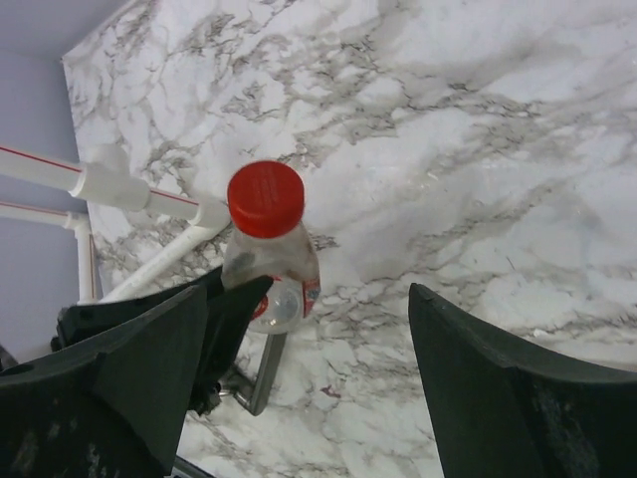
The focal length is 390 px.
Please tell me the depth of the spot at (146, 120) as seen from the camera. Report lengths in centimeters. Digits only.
55.8
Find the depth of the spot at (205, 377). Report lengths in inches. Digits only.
10.6
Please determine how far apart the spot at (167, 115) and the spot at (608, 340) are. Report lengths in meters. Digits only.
0.541
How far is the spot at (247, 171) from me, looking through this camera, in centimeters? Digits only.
20.2
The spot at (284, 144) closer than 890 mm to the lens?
Yes.
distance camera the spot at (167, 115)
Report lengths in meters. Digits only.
0.527
